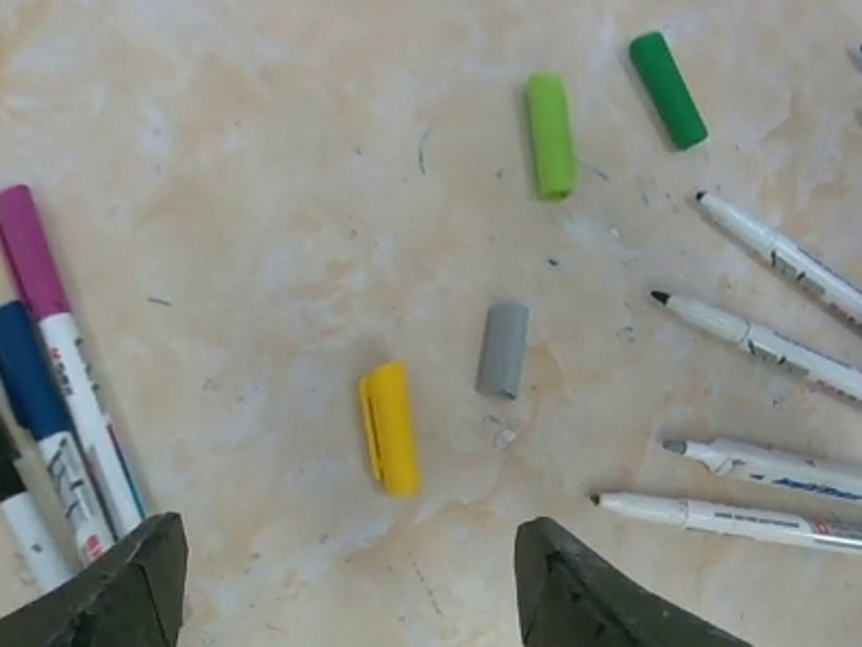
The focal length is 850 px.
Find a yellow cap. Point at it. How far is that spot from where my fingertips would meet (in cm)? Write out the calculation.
Where the fingertips would meet: pixel (355, 540), depth ~ 14.9 cm
Yellow cap: pixel (385, 398), depth ~ 26.4 cm
Forward = object depth - fingertip depth = 26.4 - 14.9 = 11.5 cm
Right of the fingertips ~ 1.0 cm
Down from the fingertips ~ -2.9 cm
Straight-line distance = sqrt(forward**2 + right**2 + down**2) = sqrt(11.5**2 + 1.0**2 + (-2.9)**2) = 11.9 cm
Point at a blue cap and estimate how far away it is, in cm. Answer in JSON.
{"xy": [37, 407], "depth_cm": 24.8}
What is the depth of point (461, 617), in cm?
27.0
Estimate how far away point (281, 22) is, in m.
0.285
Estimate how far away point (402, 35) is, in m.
0.292
